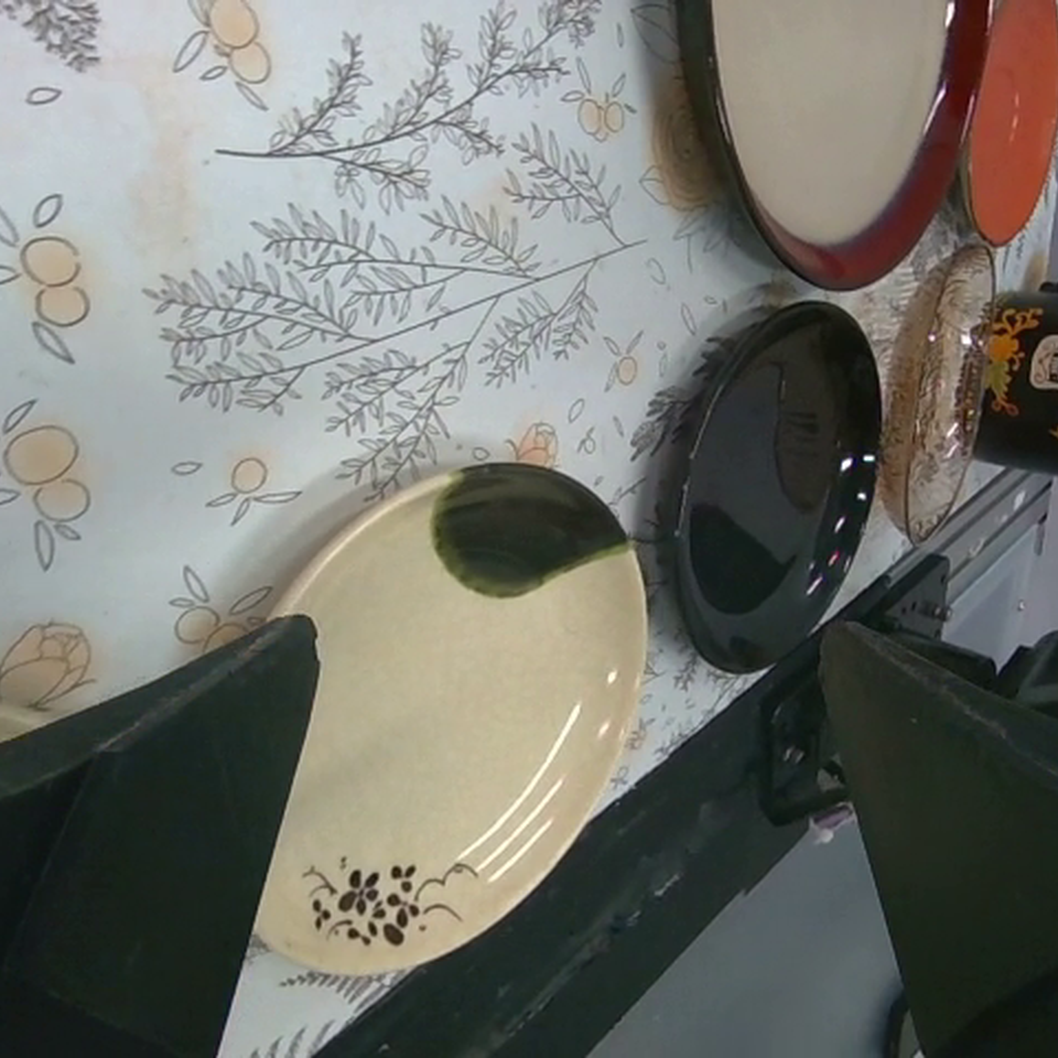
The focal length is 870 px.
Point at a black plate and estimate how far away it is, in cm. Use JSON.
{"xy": [781, 474], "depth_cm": 35.5}
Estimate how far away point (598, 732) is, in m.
0.30
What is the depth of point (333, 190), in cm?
19.6
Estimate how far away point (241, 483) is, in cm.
19.8
